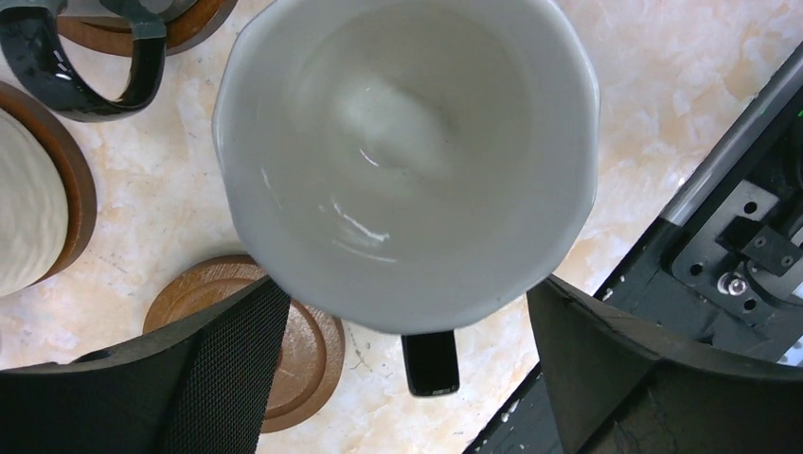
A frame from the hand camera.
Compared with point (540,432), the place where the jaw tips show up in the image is higher.
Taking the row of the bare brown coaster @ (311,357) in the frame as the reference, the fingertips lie above it.
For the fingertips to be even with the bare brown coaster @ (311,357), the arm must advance 1.1 cm.
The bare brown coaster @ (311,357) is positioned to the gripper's left.
